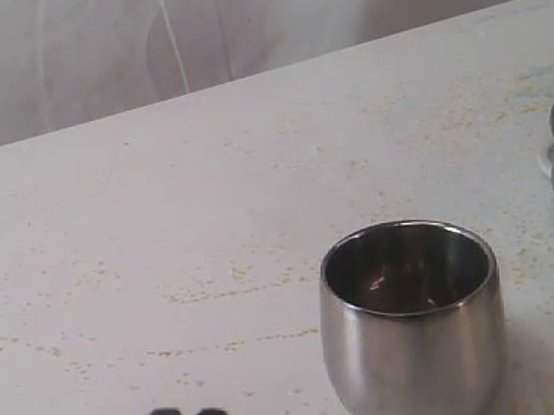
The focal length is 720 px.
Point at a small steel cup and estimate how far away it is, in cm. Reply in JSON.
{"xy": [411, 297], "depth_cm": 32.5}
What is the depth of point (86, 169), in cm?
62.8
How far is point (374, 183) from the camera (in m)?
0.492
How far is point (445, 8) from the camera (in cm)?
77.2
